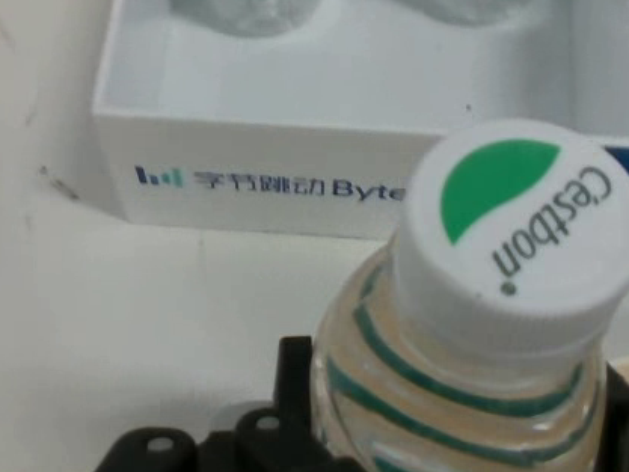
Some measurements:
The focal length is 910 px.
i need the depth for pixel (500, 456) approx. 14.9 cm
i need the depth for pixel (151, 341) approx. 35.8 cm
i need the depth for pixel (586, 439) approx. 15.4 cm
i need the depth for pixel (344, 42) approx. 42.5 cm
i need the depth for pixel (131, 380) approx. 35.0 cm
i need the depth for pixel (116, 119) approx. 31.6 cm
